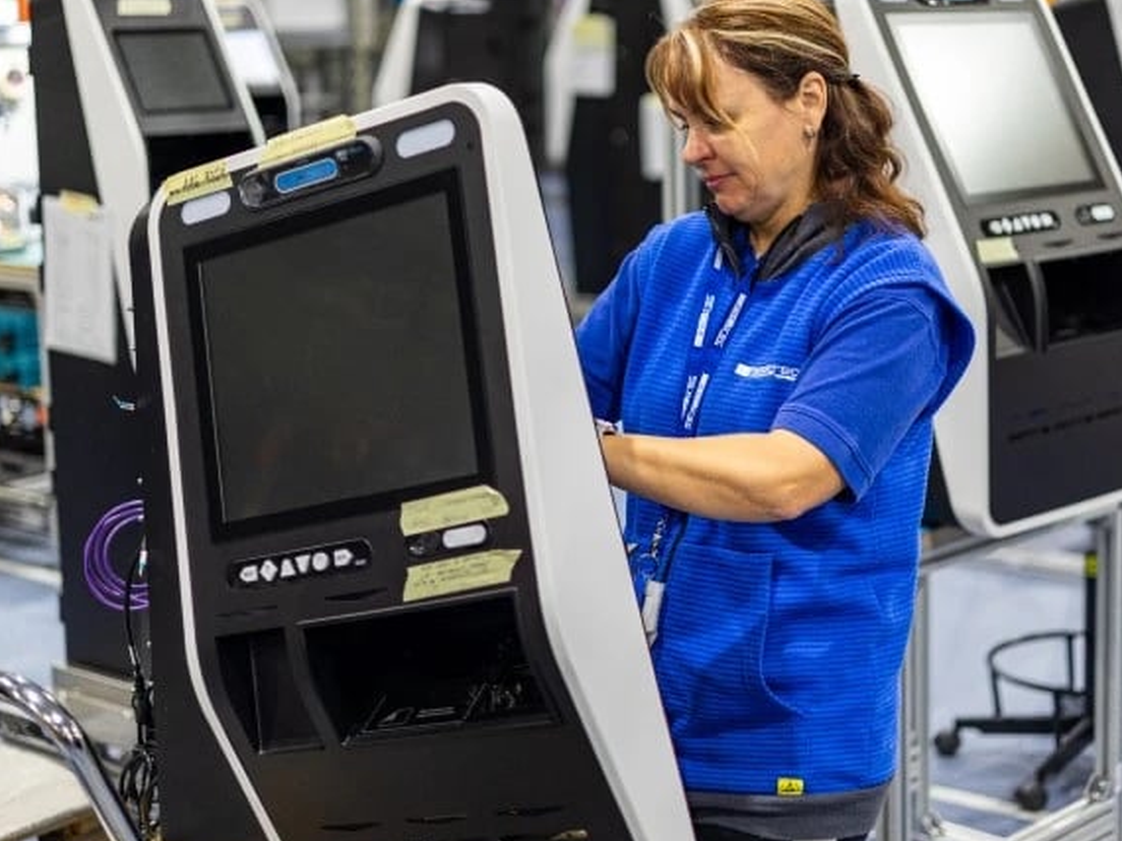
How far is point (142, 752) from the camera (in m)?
2.312
